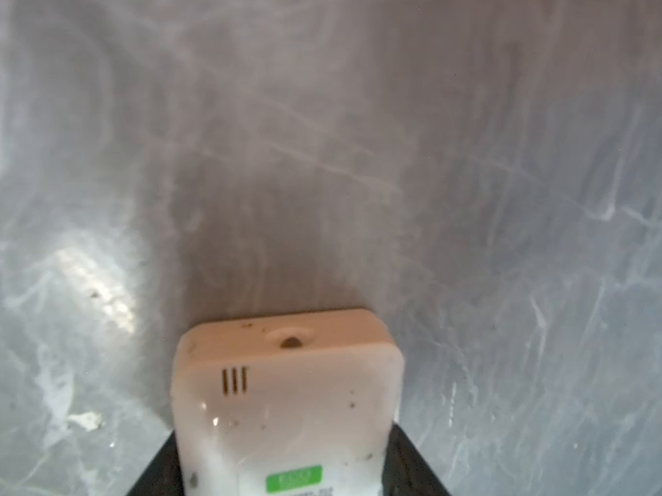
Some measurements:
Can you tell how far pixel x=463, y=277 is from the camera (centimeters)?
9.7cm
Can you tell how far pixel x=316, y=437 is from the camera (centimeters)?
8.0cm
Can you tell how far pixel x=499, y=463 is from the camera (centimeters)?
14.0cm
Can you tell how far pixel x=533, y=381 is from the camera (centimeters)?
12.5cm
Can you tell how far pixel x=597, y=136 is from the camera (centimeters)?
9.3cm
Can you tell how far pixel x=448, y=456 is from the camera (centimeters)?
12.9cm
